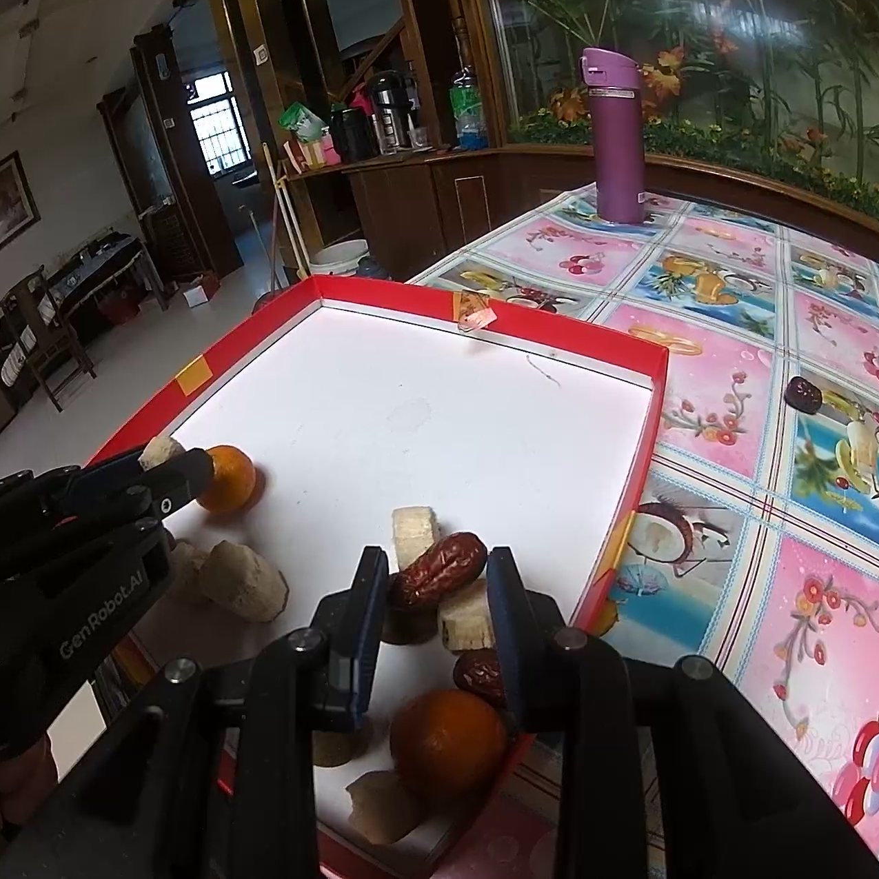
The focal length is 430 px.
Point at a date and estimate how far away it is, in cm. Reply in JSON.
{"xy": [453, 560], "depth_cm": 11.8}
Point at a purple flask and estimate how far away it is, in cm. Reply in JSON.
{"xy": [622, 177], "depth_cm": 38.2}
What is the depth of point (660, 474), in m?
0.18
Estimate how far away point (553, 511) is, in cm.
17.1
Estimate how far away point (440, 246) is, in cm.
141.8
